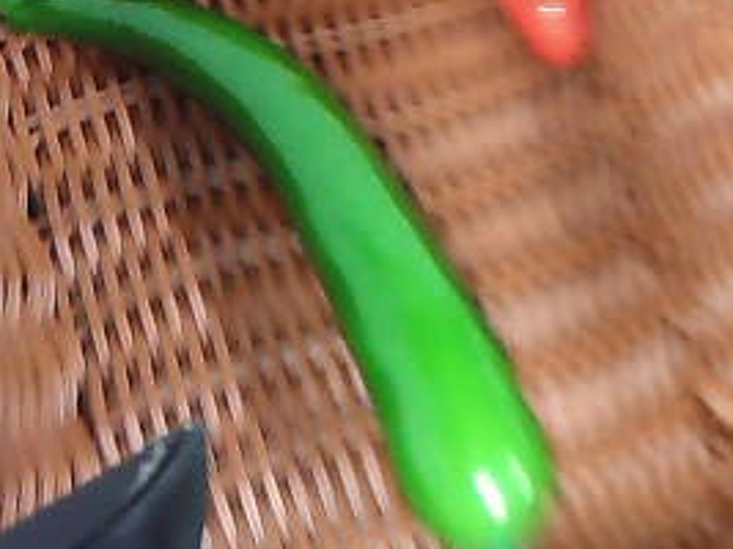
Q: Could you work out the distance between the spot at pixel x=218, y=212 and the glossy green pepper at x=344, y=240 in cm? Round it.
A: about 4 cm
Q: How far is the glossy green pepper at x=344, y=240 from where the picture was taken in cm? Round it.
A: about 25 cm
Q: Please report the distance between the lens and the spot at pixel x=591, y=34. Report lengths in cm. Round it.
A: about 28 cm
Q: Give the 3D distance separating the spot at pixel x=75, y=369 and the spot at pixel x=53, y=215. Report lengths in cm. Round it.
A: about 3 cm
